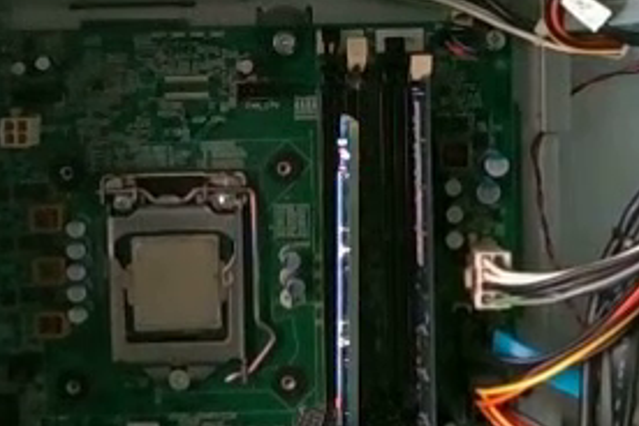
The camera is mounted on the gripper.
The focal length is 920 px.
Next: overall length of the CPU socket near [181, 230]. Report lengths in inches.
2.6 inches
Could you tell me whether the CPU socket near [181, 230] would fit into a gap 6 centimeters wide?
yes
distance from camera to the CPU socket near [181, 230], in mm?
314 millimeters
